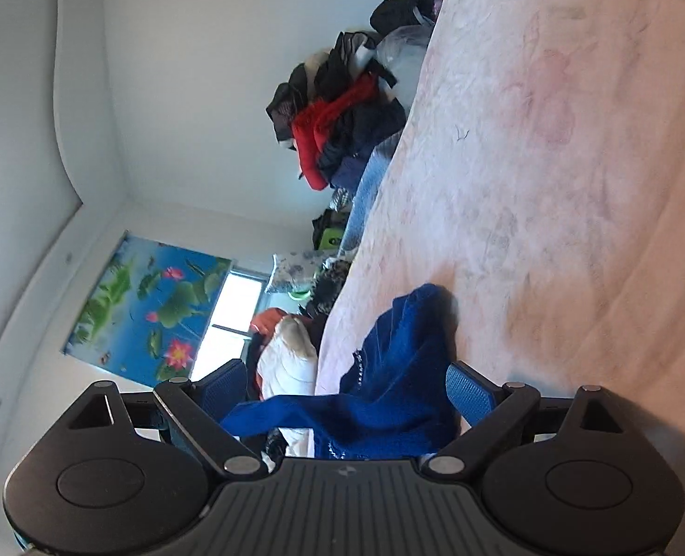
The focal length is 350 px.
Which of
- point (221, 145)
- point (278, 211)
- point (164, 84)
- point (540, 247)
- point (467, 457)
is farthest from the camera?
point (278, 211)

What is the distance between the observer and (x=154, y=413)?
0.265ft

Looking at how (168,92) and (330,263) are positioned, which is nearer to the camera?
(330,263)

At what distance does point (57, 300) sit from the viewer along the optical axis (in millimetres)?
2164

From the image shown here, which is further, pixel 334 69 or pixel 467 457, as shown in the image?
pixel 334 69

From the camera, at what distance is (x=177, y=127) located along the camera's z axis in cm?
234.3

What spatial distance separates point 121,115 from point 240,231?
1.531 meters

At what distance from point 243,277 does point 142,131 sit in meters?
1.545

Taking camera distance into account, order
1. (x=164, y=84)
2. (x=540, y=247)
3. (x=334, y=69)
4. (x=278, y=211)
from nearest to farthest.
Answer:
(x=540, y=247) < (x=334, y=69) < (x=164, y=84) < (x=278, y=211)

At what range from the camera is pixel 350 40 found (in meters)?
1.575

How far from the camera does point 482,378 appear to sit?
107mm

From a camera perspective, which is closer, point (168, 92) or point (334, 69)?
point (334, 69)

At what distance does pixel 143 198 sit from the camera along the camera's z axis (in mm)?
2968

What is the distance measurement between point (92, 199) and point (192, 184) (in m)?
0.944

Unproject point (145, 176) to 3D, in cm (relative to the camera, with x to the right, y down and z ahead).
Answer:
(-183.2, -94.5, 275.9)

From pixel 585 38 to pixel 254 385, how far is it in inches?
46.21

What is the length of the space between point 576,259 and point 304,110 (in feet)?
5.577

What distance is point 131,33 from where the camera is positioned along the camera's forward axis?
1662mm

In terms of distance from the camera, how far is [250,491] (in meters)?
0.048

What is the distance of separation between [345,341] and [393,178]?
0.241 metres

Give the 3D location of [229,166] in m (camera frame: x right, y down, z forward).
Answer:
(-0.920, -0.905, 2.628)

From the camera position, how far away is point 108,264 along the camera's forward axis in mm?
2494

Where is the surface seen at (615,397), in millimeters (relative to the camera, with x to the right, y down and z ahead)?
(71, 31, 66)
